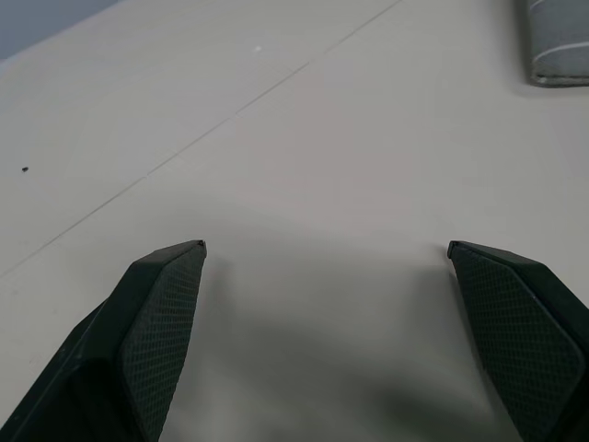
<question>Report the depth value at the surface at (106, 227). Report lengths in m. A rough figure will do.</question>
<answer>around 0.16m</answer>
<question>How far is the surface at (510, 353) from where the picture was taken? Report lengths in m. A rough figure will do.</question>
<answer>around 0.07m</answer>
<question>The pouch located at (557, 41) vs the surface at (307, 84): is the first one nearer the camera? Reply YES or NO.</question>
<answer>YES</answer>
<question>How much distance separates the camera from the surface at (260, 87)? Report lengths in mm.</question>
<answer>around 194mm</answer>
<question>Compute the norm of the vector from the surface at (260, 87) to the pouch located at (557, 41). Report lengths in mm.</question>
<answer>around 132mm</answer>
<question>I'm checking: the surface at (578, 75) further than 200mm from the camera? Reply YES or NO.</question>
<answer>NO</answer>
